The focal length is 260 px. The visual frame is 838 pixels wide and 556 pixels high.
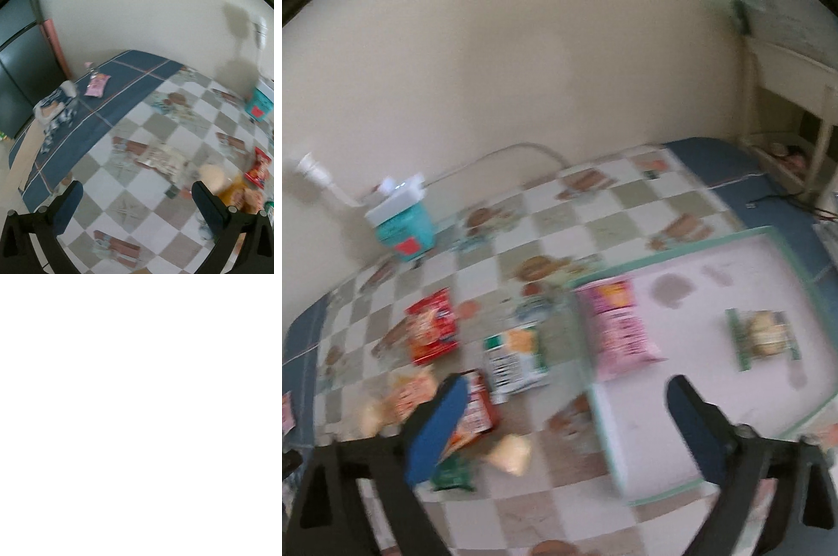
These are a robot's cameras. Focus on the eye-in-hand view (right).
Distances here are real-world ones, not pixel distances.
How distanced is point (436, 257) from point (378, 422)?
27.7 centimetres

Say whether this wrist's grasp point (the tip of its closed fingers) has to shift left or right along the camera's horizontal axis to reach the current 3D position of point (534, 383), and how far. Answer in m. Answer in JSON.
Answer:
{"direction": "left", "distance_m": 0.029}

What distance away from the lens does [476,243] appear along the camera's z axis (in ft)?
1.317

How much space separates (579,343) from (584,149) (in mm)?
361

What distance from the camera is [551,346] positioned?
275 mm

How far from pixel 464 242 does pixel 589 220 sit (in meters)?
0.205

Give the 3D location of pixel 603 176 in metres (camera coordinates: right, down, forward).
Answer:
(0.073, -0.176, 0.426)

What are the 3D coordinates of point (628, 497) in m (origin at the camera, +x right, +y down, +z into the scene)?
(0.061, 0.194, 0.168)

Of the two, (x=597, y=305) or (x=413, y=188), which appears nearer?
(x=597, y=305)

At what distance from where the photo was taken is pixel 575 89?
35.8cm

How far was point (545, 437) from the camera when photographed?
0.721ft

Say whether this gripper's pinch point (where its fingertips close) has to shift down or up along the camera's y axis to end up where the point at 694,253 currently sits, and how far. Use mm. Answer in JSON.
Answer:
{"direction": "up", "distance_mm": 80}

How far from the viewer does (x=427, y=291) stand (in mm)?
367

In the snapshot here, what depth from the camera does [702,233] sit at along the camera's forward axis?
31.7 centimetres

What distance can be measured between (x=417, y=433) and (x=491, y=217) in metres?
0.405

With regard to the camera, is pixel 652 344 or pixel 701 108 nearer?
pixel 652 344

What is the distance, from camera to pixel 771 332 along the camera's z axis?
199 mm

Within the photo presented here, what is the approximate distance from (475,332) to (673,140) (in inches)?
20.96

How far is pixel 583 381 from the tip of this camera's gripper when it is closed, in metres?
0.133

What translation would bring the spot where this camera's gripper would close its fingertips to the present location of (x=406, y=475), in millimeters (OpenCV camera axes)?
(-46, 5, -78)

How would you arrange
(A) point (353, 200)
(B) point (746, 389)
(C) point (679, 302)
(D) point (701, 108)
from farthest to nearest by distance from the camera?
(D) point (701, 108) > (A) point (353, 200) > (C) point (679, 302) > (B) point (746, 389)

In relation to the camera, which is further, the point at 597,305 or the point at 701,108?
the point at 701,108

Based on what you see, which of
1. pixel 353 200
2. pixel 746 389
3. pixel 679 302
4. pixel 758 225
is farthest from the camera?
pixel 353 200

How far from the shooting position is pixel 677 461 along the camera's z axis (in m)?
0.176

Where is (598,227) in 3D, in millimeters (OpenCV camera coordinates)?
(53, -71, 362)

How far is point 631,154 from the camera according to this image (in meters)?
0.446

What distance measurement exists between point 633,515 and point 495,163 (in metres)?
0.523
